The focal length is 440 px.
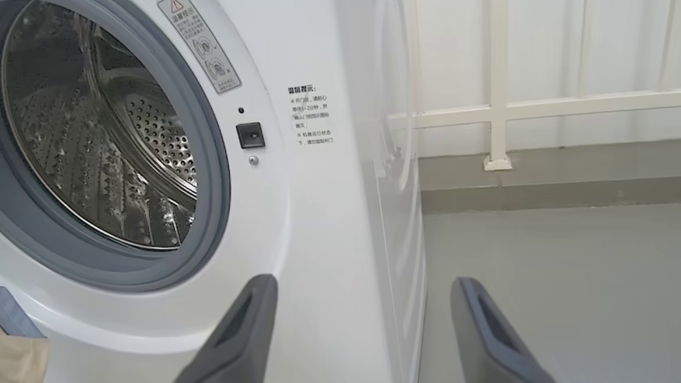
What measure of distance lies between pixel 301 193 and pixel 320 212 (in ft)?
0.075

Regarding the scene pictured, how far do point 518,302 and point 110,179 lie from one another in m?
0.754

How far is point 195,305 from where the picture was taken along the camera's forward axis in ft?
1.600

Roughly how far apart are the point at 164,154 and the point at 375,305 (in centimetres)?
56.5

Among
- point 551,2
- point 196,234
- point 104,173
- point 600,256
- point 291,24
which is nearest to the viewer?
point 291,24

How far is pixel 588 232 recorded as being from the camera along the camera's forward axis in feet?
3.095

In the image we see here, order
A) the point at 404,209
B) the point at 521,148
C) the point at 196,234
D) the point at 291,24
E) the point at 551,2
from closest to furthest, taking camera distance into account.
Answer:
1. the point at 291,24
2. the point at 196,234
3. the point at 404,209
4. the point at 551,2
5. the point at 521,148

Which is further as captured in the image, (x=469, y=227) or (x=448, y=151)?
(x=448, y=151)

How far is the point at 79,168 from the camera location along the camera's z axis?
709mm

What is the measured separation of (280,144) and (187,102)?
87 mm

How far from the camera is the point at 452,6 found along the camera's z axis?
1.023 metres

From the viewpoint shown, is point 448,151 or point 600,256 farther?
point 448,151

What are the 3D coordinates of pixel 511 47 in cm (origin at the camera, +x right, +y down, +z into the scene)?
(41.1, -34.3, 105.0)

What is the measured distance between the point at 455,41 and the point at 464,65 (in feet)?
0.195

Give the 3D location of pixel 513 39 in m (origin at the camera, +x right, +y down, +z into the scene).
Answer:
(0.412, -0.362, 1.041)

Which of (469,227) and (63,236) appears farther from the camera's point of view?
(469,227)

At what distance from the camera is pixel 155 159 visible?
818 millimetres

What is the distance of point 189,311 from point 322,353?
16.1cm

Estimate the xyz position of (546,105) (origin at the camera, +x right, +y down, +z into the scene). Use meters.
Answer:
(0.498, -0.207, 1.048)

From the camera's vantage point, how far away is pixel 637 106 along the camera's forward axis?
40.12 inches

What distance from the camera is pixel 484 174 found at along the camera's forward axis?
1128 mm

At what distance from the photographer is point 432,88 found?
1109 mm

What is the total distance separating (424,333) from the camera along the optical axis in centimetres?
76.1
